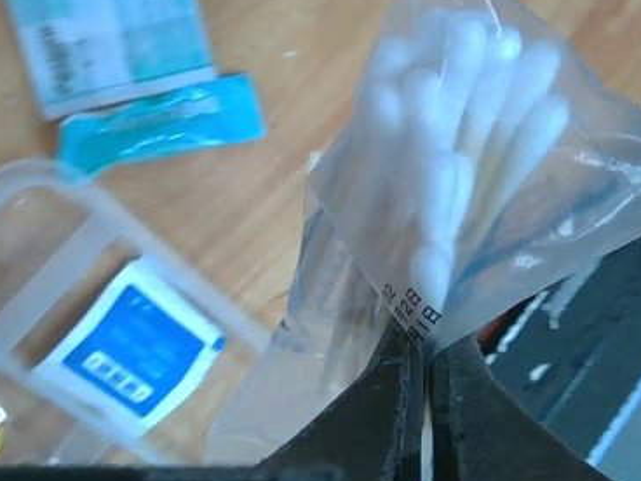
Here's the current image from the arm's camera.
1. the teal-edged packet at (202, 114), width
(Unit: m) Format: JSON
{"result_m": 0.020}
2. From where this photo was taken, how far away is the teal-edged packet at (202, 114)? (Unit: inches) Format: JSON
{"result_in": 10.6}
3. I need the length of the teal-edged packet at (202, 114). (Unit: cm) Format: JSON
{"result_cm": 7.2}
